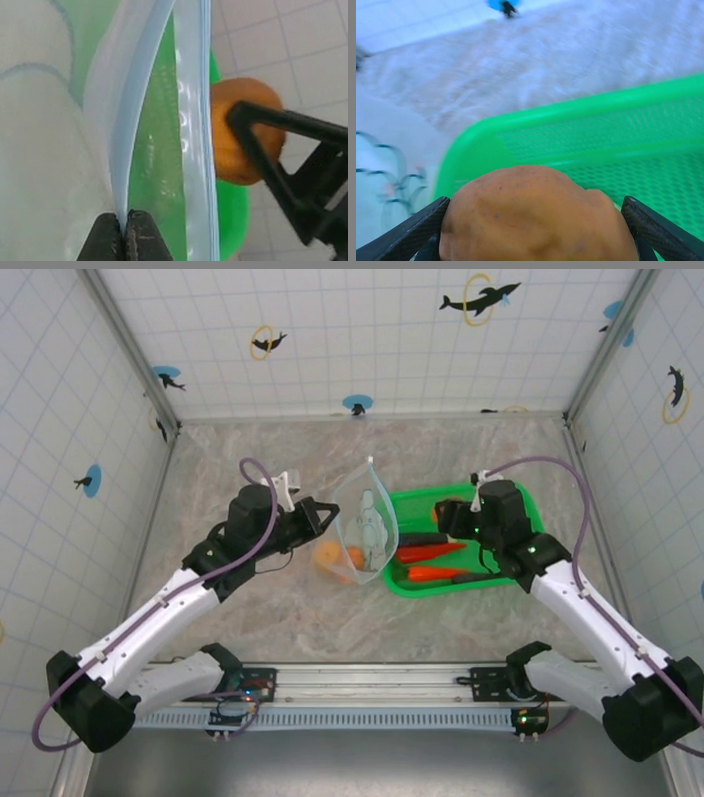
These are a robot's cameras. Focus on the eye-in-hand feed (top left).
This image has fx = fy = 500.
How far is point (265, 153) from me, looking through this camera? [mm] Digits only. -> 291
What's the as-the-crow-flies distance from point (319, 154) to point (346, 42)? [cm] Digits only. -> 49.1
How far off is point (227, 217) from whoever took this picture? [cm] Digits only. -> 55.1
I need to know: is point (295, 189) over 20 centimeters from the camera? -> yes
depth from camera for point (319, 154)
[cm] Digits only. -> 29.2
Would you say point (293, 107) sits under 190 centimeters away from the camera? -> yes
